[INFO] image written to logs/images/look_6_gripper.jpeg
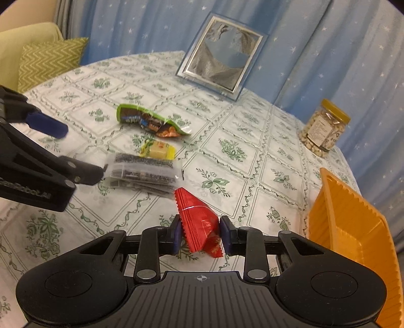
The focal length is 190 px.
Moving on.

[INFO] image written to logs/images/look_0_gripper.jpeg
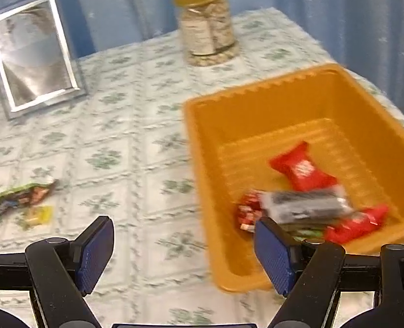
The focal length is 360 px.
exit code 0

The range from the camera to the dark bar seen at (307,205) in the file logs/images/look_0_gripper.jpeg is 13.2 in.
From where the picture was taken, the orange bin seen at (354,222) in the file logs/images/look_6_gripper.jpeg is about 9.6 in away.
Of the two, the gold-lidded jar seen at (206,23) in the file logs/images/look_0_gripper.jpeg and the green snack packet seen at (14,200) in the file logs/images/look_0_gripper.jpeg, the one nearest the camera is the green snack packet.
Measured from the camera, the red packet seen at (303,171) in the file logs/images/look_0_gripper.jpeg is 14.6 in away.
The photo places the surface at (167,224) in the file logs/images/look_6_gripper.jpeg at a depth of 7.0 in.
